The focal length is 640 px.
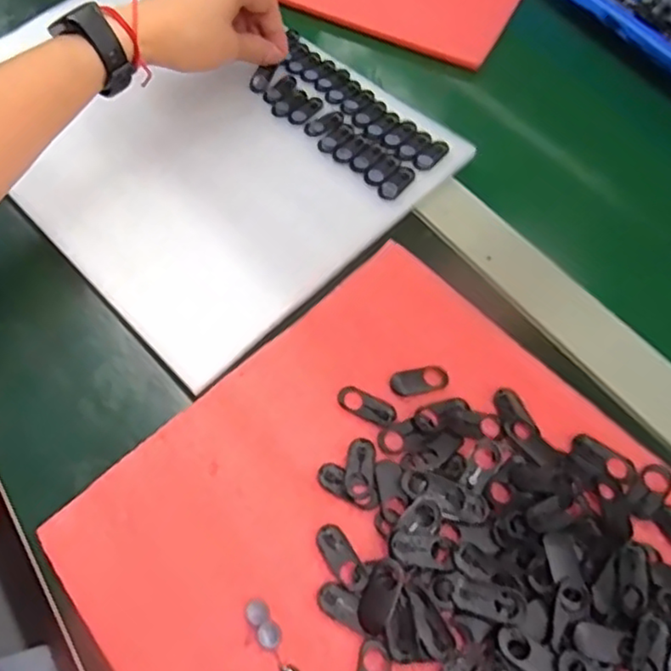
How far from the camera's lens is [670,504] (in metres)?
0.361

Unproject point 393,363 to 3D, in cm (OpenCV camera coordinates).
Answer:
(3.1, 1.4, 37.8)

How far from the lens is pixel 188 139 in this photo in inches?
17.27

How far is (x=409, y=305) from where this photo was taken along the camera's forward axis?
0.396m

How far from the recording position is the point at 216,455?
1.139 feet

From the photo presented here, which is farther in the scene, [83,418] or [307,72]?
[307,72]

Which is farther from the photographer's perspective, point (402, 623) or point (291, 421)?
point (291, 421)

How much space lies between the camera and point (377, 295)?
39.8 cm

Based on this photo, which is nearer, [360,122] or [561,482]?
[561,482]

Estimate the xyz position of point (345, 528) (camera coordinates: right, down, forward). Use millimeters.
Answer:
(3, 92, 337)

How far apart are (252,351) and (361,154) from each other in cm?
16.4

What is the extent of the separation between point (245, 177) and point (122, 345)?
0.470ft

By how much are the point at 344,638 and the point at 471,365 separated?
0.153 m

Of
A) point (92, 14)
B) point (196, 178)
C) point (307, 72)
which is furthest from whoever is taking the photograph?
point (307, 72)

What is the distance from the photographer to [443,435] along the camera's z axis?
360 millimetres

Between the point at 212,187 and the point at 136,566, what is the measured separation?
236 mm

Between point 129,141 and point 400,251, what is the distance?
20.3 cm

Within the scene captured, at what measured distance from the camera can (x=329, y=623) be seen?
31.7cm

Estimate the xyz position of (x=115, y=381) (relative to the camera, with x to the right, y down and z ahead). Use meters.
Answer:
(-0.127, 0.027, 0.365)

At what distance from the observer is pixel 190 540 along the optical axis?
32.8 cm

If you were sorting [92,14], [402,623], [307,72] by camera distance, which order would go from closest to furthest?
[402,623], [92,14], [307,72]

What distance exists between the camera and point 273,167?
0.435 metres
